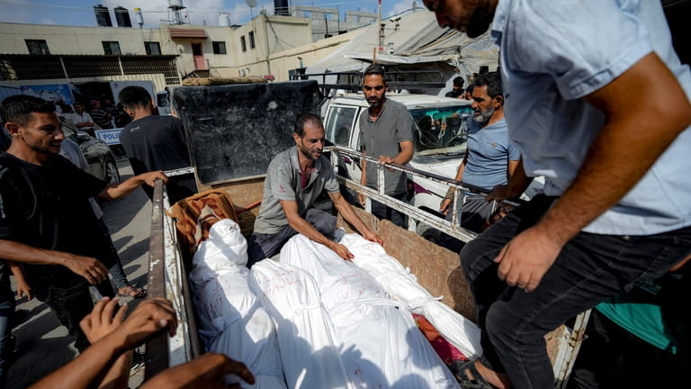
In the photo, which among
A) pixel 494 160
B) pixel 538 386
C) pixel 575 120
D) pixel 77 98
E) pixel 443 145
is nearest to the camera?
pixel 575 120

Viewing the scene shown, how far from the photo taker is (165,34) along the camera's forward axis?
30.2 meters

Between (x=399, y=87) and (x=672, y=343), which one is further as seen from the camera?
(x=399, y=87)

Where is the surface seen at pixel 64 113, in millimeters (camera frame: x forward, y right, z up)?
(10469, -9598, 2779)

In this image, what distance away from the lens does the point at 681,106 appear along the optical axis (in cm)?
71

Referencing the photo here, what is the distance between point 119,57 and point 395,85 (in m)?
20.5

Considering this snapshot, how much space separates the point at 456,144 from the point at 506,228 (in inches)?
125

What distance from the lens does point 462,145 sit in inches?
174

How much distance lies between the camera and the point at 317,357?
174 cm

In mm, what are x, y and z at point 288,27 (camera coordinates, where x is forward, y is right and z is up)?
(28312, -5274, 15408)

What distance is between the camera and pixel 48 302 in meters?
2.29

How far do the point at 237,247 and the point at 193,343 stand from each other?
1126mm

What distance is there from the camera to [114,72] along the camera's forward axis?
1938 cm

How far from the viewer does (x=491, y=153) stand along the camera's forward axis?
2746mm

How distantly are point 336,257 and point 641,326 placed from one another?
1.82 m

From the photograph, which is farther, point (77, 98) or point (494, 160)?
point (77, 98)

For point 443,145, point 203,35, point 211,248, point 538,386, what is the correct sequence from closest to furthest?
1. point 538,386
2. point 211,248
3. point 443,145
4. point 203,35

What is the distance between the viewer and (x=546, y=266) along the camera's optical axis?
3.17 ft

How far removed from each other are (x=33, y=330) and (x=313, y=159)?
11.0 ft

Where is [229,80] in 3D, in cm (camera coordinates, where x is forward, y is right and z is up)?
(329, -124, 122)

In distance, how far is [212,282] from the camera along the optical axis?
6.92 ft

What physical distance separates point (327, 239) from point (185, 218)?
1157mm

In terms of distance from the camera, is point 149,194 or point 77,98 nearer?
point 149,194
